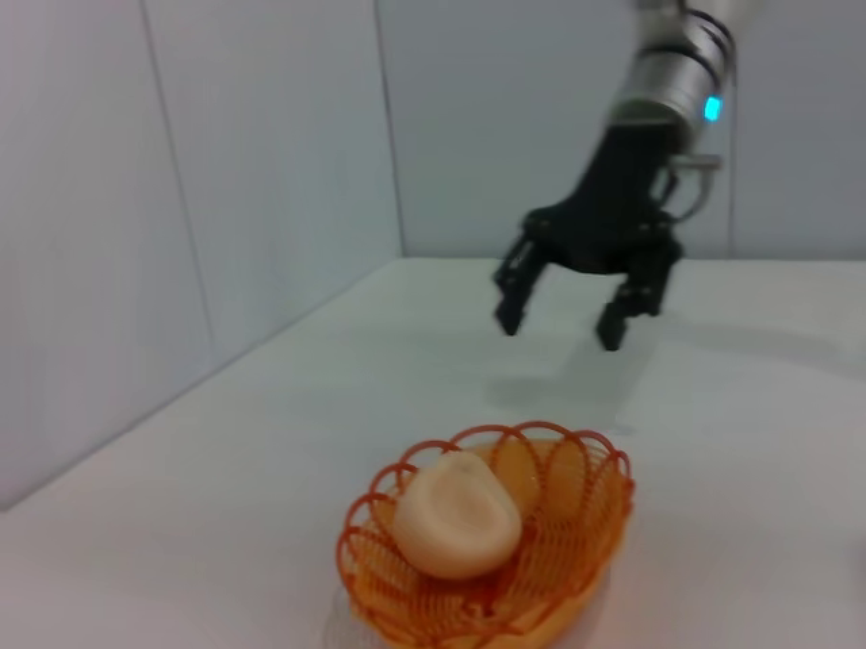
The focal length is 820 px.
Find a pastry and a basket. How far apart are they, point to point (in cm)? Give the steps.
Pastry: pixel (459, 514), depth ~ 39.8 cm
Basket: pixel (596, 534), depth ~ 40.7 cm
Difference across the image ~ 6.8 cm
Depth difference = 40.7 - 39.8 = 0.9 cm
Distance = sqrt(difference across the image**2 + depth difference**2) = sqrt(6.8**2 + 0.9**2) = 6.9 cm
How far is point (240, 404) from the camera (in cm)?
64.4
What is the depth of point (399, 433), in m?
0.576
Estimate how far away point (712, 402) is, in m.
0.581
